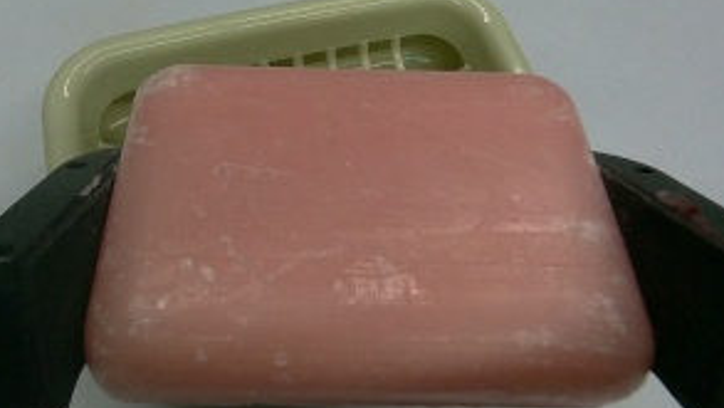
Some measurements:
Is the measured width of the pink soap bar above 20 millimetres? Answer: yes
Is the soap dish at pixel (421,25) supposed to come closer to the camera or go farther from the camera to get to the pink soap bar? Answer: closer
Toward the pink soap bar, does the soap dish at pixel (421,25) need to move up or down in the image? Answer: down
